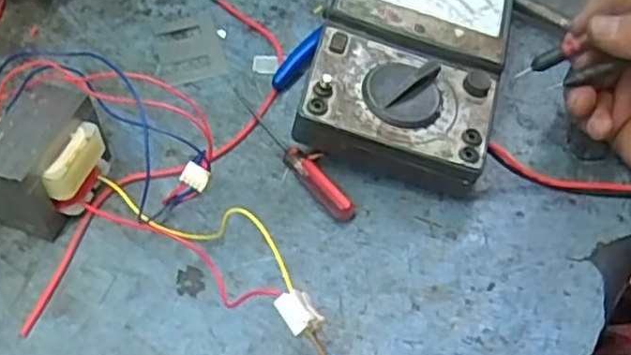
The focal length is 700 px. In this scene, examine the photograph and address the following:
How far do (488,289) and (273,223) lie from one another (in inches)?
4.92

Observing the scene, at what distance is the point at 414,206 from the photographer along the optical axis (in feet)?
1.363

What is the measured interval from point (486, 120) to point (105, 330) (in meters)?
0.240

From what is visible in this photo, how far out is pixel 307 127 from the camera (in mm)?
393

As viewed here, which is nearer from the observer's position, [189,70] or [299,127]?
[299,127]

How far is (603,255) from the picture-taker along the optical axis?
397mm

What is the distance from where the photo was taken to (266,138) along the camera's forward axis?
1.457ft

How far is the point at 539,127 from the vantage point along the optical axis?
453 mm

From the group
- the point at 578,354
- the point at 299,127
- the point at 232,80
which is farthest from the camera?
the point at 232,80

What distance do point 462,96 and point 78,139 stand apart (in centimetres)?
22.2

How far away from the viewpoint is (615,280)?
39.0 centimetres

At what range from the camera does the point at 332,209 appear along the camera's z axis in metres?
0.406

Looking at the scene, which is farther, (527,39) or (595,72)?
(527,39)

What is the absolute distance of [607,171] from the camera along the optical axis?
1.414ft

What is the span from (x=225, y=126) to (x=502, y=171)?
0.175 meters

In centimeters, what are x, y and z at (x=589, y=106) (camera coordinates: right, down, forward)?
(15.4, -4.0, 39.7)

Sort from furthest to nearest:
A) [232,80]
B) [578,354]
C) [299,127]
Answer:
[232,80] > [299,127] > [578,354]

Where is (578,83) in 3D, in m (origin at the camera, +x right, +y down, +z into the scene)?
(0.150, -0.053, 0.400)

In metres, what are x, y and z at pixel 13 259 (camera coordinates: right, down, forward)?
(-0.169, 0.046, 0.395)

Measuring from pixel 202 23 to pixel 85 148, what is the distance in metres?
0.164

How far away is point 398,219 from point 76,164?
7.19 inches

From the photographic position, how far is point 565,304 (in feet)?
1.230

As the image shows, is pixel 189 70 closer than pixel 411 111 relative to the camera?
No
